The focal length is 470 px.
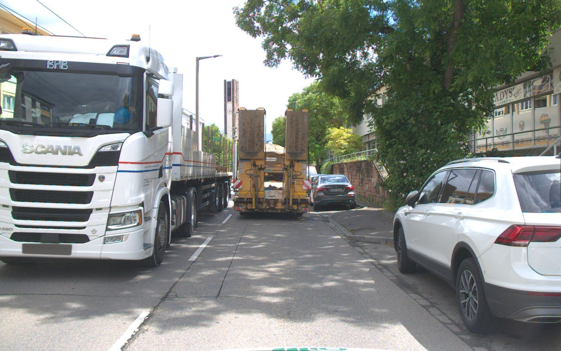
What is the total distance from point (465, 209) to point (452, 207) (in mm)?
307

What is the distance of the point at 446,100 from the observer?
12566 millimetres

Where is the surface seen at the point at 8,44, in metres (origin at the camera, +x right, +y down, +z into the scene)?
(-4.00, -1.76, 6.82)

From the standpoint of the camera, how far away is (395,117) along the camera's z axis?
12817mm

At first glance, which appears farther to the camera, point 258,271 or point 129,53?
point 258,271

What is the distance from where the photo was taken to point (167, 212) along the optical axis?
8.06m

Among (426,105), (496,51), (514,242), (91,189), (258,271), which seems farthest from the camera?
(426,105)

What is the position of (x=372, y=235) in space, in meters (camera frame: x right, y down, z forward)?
(2.02, 1.39, 10.91)

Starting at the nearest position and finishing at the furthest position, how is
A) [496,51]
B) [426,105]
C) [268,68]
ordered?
[496,51]
[426,105]
[268,68]

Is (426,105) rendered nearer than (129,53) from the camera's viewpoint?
No

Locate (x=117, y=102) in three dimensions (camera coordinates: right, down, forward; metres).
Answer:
(-3.14, -1.26, 8.84)

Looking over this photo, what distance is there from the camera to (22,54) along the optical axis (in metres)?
6.91

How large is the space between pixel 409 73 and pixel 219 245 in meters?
7.02

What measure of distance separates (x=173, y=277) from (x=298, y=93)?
123 ft

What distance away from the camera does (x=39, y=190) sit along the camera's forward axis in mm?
6782

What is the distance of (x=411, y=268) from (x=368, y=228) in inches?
208

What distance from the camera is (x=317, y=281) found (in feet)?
22.5

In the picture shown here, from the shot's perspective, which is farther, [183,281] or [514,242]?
[183,281]

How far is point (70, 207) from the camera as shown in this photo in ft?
22.0

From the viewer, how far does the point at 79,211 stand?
22.2 ft

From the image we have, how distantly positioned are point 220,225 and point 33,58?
26.2 ft

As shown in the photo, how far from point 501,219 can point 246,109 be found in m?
11.4

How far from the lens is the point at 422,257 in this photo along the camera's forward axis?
6.40m
